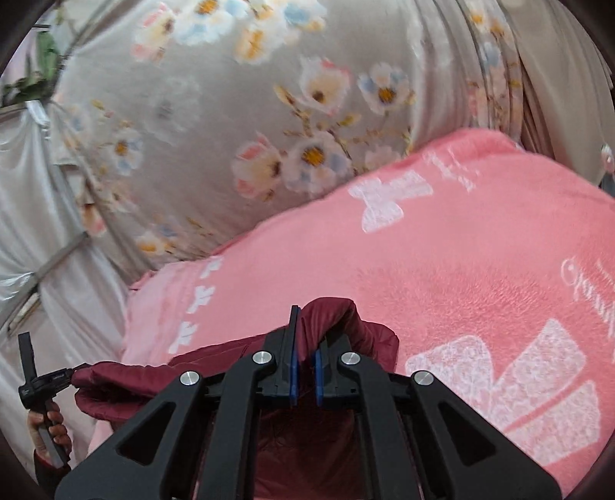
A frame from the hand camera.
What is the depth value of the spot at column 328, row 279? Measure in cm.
46 cm
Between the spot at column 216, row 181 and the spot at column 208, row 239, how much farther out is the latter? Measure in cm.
16 cm
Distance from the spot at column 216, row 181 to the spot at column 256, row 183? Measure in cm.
13 cm
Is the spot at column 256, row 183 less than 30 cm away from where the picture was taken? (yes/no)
No
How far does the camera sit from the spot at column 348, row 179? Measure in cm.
74 cm
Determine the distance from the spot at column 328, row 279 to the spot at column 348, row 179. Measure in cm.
41 cm
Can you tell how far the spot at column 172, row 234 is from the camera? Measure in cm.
80 cm
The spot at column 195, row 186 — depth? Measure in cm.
68 cm
